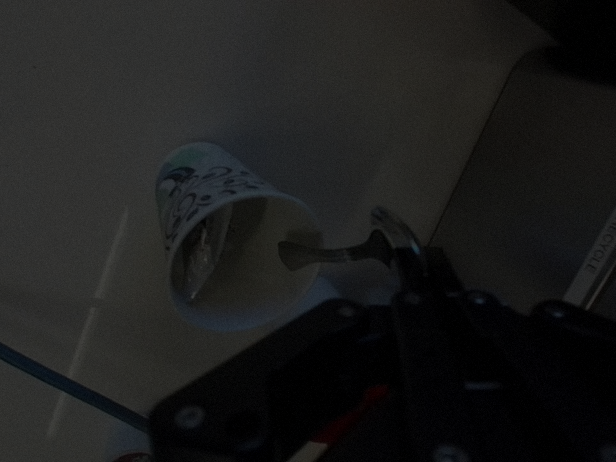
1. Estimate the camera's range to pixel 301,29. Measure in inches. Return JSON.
{"estimate_in": 12.9}
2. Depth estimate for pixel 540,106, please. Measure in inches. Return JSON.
{"estimate_in": 14.0}
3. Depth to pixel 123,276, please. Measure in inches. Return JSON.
{"estimate_in": 14.3}
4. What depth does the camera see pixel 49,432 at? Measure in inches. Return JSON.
{"estimate_in": 15.7}
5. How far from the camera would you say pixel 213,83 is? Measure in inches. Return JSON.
{"estimate_in": 12.8}
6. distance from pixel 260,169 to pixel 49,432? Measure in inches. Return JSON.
{"estimate_in": 11.0}
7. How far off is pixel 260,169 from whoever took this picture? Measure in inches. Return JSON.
{"estimate_in": 14.2}
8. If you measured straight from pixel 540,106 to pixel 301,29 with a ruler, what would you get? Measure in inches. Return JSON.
{"estimate_in": 7.5}
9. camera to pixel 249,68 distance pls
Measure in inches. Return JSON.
{"estimate_in": 12.9}
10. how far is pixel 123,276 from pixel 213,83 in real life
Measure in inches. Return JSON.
{"estimate_in": 6.3}
